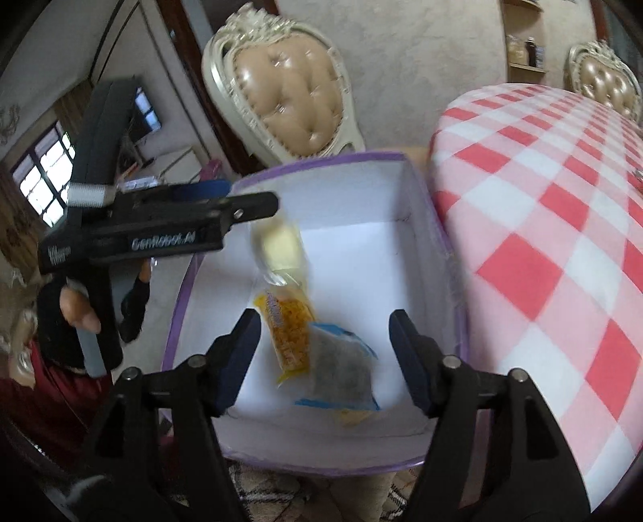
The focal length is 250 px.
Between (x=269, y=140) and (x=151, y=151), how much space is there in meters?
2.887

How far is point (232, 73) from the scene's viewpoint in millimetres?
428

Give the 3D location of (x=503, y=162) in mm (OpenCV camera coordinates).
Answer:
(207, -104, 217)

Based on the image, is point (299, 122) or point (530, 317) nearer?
point (530, 317)

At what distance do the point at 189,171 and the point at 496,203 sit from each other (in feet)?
8.071

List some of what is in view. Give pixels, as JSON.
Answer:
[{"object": "blurred pale yellow snack packet", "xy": [281, 245]}, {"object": "blue-edged dark packet", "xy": [341, 370]}, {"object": "orange snack packet", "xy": [287, 333]}]

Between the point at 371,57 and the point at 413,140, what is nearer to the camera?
the point at 371,57

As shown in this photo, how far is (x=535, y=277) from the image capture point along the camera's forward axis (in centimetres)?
12.8

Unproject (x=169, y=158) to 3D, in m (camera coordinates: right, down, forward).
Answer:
(-1.593, -0.969, 2.053)

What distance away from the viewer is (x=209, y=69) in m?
0.392

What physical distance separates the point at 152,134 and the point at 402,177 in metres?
3.073

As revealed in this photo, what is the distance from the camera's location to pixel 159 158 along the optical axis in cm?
229.5

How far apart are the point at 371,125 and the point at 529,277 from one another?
1.146 meters

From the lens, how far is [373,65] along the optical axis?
0.844 metres

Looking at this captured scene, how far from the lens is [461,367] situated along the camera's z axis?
6.9 cm

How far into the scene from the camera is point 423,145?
106.3 cm

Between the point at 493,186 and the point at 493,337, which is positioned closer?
the point at 493,337

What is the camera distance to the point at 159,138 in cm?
214.1
